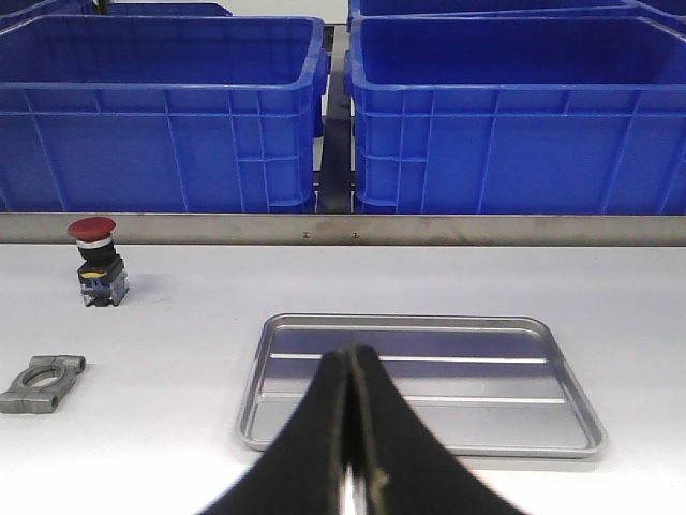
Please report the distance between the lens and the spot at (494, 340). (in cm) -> Approximately 43.5 cm.
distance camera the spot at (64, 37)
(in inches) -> Roughly 31.1 in.
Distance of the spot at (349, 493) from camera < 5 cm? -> no
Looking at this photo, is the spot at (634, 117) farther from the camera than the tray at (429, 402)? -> yes
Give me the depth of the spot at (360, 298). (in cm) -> Around 50.0 cm.
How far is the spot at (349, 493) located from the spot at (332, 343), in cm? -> About 33.2 cm.
